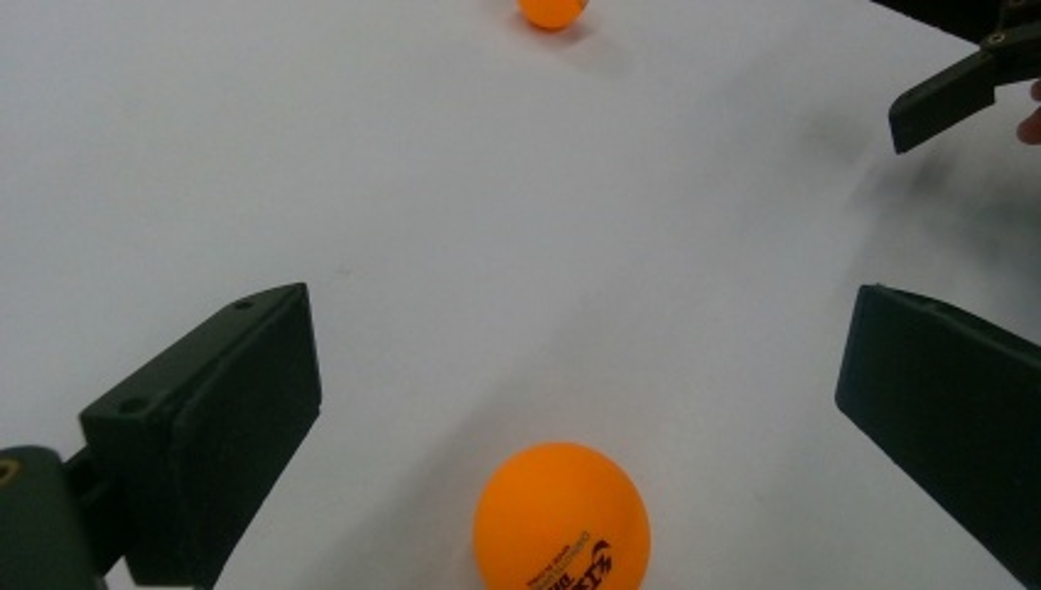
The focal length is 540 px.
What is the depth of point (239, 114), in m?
0.216
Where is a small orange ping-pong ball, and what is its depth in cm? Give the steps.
Pixel: (563, 517)
Endpoints: (475, 516), (646, 516)
Size in pixels = 646 - 475 = 171 px
True size: about 3.7 cm
Depth = focal length * true size / size in pixels = 540 * 3.7 / 171 = 11.7 cm
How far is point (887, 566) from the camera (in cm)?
14.9
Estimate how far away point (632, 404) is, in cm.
16.7
